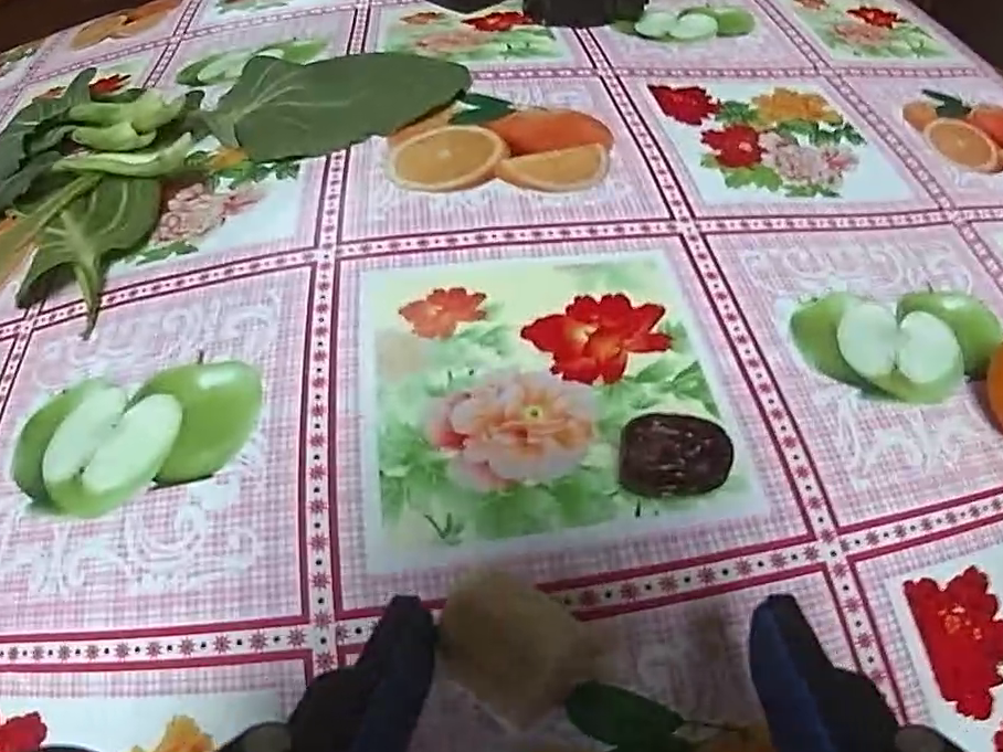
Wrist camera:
width across the brown kiwi:
3 cm
